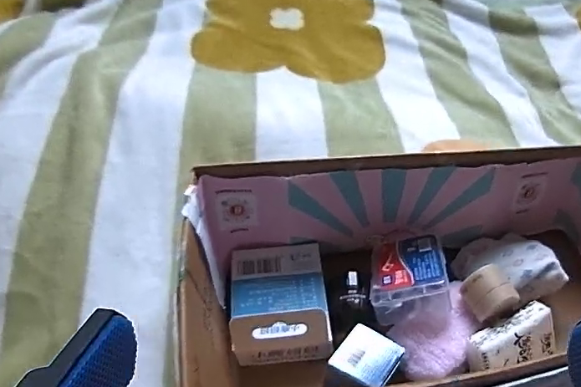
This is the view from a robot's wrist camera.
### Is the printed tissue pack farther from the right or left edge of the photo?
Left.

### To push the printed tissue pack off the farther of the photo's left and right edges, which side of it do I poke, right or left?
Right.

